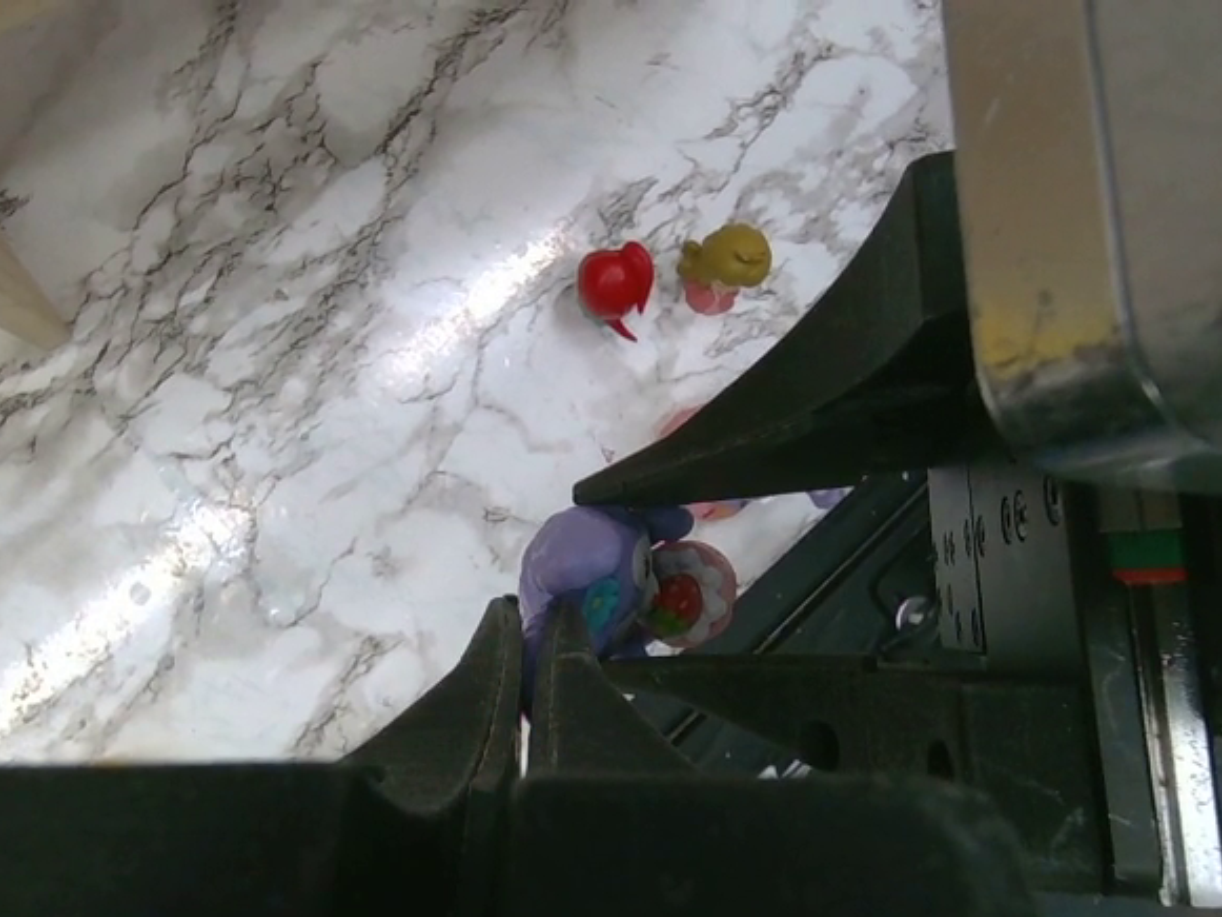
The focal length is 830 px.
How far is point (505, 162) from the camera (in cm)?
43.1
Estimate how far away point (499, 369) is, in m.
0.430
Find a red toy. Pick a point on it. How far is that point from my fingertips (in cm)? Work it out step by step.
Where the fingertips would meet: at (540, 619), depth ≈ 14.9 cm
Red toy: at (615, 282), depth ≈ 39.5 cm
Ahead = object depth − fingertip depth = 39.5 − 14.9 = 24.6 cm
Right of the fingertips ≈ 2.5 cm
Down from the fingertips ≈ -13.0 cm
Distance = √(ahead² + right² + down²) = √(24.6² + 2.5² + (-13.0)²) = 27.9 cm
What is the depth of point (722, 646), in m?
0.463
